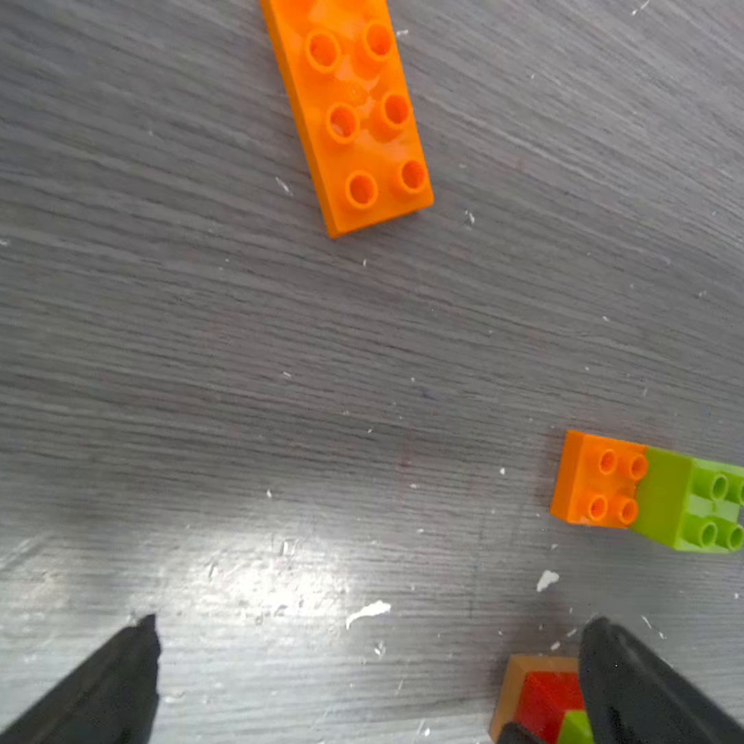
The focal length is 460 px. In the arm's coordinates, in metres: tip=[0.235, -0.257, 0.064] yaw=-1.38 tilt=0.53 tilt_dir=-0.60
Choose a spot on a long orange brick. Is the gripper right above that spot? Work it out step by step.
Long orange brick: pixel (350, 115)
Spot straight below the gripper: (299, 554)
Error right in the picture ≈ 0.011 m
Error up in the picture ≈ 0.116 m
Picture right, in the arm's axes = (cos(yaw), sin(yaw)) = (cos(-1.38), sin(-1.38)) = (0.190, -0.982)
Picture up, in the arm's axes = (-sin(yaw), cos(yaw)) = (0.982, 0.190)
Move = error right · picture right + error up · picture up = 0.011 · (0.190, -0.982) + 0.116 · (0.982, 0.190) = (0.116, 0.011) m
New position = tip + move = (0.235, -0.257) + (0.116, 0.011) = (0.351, -0.246) m
Length of the move = √(0.116² + 0.011²) = 0.117 m
Lined up (within 0.02 m)? 0.117 ≥ 0.02, so no
